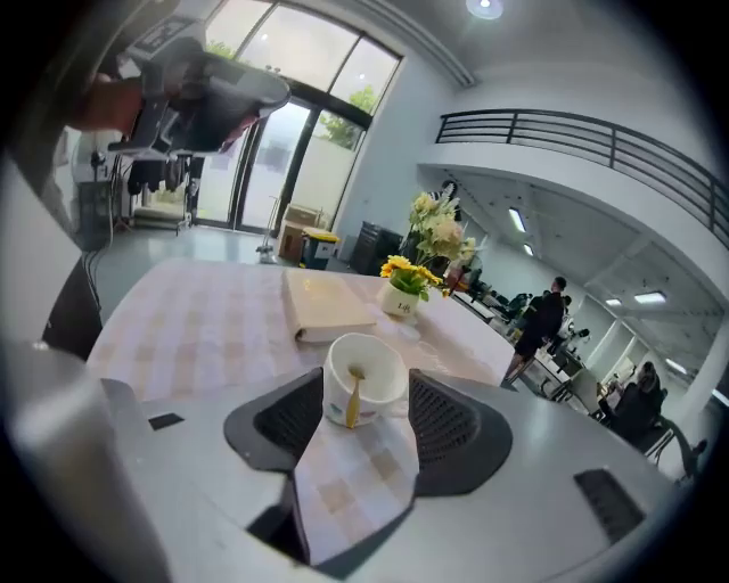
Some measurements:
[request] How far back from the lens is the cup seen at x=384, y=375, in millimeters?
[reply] 208
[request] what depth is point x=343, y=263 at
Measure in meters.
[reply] 3.099
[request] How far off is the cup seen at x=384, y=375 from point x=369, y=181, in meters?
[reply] 3.334
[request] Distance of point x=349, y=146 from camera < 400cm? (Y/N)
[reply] Y
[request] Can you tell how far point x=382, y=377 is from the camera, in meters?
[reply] 0.208
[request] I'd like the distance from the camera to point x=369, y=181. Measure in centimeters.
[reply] 285.0
